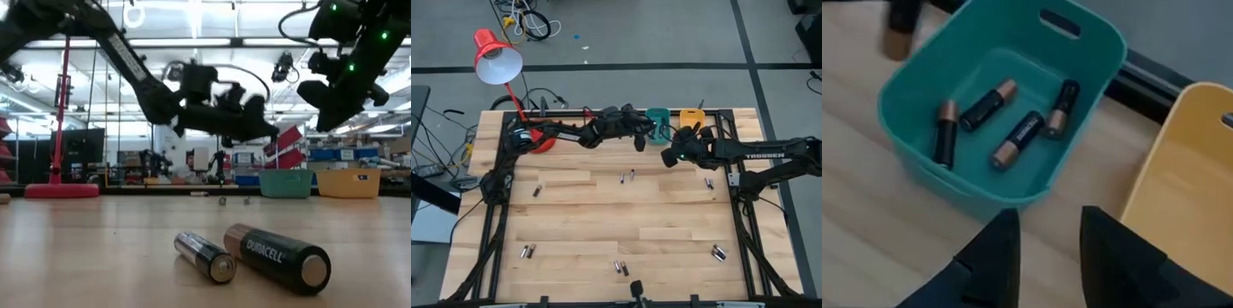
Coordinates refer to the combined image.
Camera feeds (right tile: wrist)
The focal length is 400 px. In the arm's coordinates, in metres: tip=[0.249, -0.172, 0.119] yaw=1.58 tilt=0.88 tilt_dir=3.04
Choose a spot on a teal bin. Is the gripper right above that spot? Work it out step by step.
Teal bin: at (1022, 68)
Where the gripper would land: (989, 302)
Error right in the picture: about 0.022 m
Error up in the picture: about 0.170 m
Picture right, in the arm's axes = (cos(yaw), sin(yaw)) = (cos(1.58), sin(1.58)) = (-0.009, 1.000)
Picture up, in the arm's axes = (-sin(yaw), cos(yaw)) = (-1.000, -0.009)
Move = error right * picture right + error up * picture up = 0.022 * (-0.009, 1.000) + 0.170 * (-1.000, -0.009) = (-0.170, 0.020) m
New position = tip + move = (0.249, -0.172) + (-0.170, 0.020) = (0.079, -0.152) m
Distance to move = sqrt((-0.170)^2 + 0.020^2) = 0.171 m
Lined up (within 0.02 m)? 0.171 >= 0.02, so no
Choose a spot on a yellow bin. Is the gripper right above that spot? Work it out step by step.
Yellow bin: at (1228, 176)
Where the gripper would land: (989, 302)
Error right in the picture: about 0.174 m
Error up in the picture: about 0.090 m
Picture right, in the arm's axes = (cos(yaw), sin(yaw)) = (cos(1.58), sin(1.58)) = (-0.009, 1.000)
Picture up, in the arm's axes = (-sin(yaw), cos(yaw)) = (-1.000, -0.009)
Move = error right * picture right + error up * picture up = 0.174 * (-0.009, 1.000) + 0.090 * (-1.000, -0.009) = (-0.092, 0.173) m
New position = tip + move = (0.249, -0.172) + (-0.092, 0.173) = (0.157, 0.001) m
Distance to move = sqrt((-0.092)^2 + 0.173^2) = 0.196 m
Lined up (within 0.02 m)? 0.196 >= 0.02, so no
